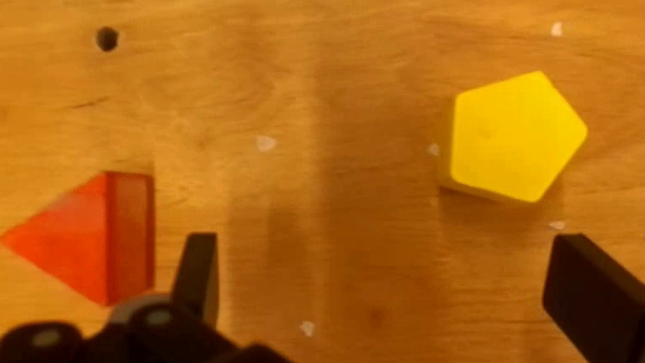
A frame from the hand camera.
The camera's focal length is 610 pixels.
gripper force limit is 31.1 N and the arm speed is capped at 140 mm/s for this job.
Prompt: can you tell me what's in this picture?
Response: two colored blocks, one red and one yellow, sit on a scuffed wooden surface with black gripper parts showing at the bottom and right edges.

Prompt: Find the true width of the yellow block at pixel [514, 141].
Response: 3.9 cm

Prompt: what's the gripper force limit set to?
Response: 31.1 N

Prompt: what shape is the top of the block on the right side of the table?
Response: its top face is a pentagon.

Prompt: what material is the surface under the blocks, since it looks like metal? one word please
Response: wood

